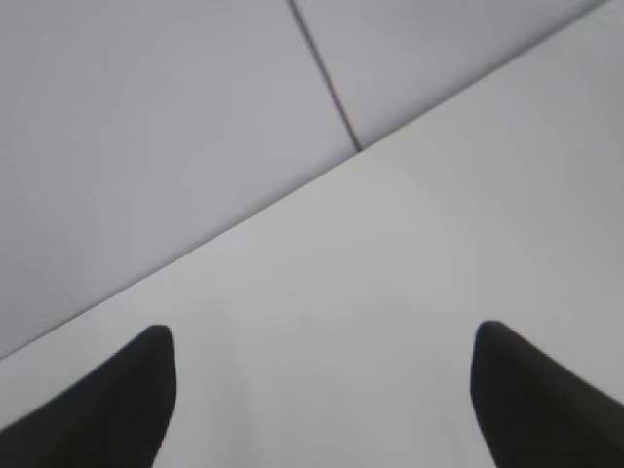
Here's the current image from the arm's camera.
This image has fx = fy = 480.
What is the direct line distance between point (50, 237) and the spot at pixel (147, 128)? 12.0 centimetres.
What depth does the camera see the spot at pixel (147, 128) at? 35.4 centimetres.
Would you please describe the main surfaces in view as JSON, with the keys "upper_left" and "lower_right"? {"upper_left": "smooth pale grey surface with a dark seam", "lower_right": "plain, smooth whitish surface"}
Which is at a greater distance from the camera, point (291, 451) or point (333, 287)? Point (333, 287).
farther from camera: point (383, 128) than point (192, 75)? Yes.
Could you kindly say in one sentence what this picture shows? The picture shows a close view of two plain, pale surfaces meeting along a diagonal line, with dark gripper fingers at the bottom corners and no other distinct objects in sight.
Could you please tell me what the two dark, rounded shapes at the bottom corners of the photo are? They appear to be the fingers of the gripper that the camera is mounted on.
